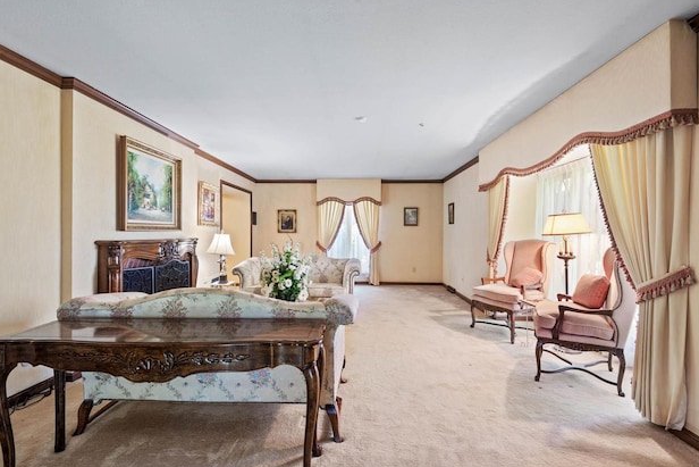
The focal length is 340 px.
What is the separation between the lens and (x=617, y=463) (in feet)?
6.46

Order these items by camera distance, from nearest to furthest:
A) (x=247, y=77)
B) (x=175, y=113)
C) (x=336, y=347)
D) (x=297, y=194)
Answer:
(x=336, y=347) → (x=247, y=77) → (x=175, y=113) → (x=297, y=194)

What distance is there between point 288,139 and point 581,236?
3.93 metres

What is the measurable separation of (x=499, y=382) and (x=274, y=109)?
11.0ft

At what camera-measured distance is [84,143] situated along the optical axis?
302 centimetres

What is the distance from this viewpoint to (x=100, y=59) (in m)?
2.53

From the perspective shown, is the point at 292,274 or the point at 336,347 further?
the point at 292,274

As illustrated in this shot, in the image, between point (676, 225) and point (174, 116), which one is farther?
point (174, 116)

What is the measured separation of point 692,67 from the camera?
2.10 m

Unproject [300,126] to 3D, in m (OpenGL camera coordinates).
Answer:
(-0.60, 1.29, -4.11)

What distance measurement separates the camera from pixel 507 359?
3.51 metres

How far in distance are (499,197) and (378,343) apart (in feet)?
8.69

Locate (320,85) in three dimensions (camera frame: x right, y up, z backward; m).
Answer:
(-0.26, 1.30, -2.98)

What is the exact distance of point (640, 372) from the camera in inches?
92.7

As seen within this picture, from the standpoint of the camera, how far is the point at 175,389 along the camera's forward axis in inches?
84.2

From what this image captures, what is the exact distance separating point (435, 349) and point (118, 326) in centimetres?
304

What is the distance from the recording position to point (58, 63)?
2588mm

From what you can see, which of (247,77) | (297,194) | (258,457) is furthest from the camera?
(297,194)

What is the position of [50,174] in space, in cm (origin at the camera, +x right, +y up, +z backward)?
(-246, 49, -277)

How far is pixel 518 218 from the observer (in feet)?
16.3

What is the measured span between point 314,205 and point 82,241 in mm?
5678

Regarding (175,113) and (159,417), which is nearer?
(159,417)

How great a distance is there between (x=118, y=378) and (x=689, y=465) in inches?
133
